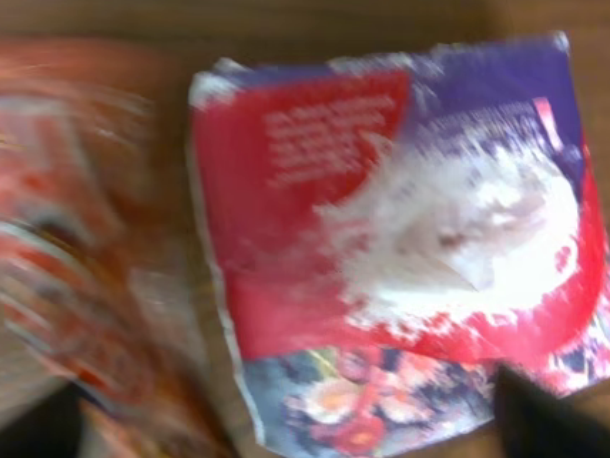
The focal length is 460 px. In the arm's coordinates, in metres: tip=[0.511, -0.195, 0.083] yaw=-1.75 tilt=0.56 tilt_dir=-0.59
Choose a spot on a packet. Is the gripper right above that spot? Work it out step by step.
Packet: pixel (396, 193)
Going straight down, the gripper lands at: (239, 369)
Error right in the picture ≈ 0.044 m
Error up in the picture ≈ 0.052 m
Picture right, in the arm's axes = (cos(yaw), sin(yaw)) = (cos(-1.75), sin(-1.75)) = (-0.178, -0.984)
Picture up, in the arm's axes = (-sin(yaw), cos(yaw)) = (0.984, -0.178)
Move = error right × picture right + error up × picture up = 0.044 × (-0.178, -0.984) + 0.052 × (0.984, -0.178) = (0.043, -0.053) m
Goal = tip + move = (0.511, -0.195) + (0.043, -0.053) = (0.554, -0.248) m
Length of the move = √(0.043² + (-0.053)²) = 0.068 m
Lined up (within 0.02 m)? 0.068 ≥ 0.02, so no
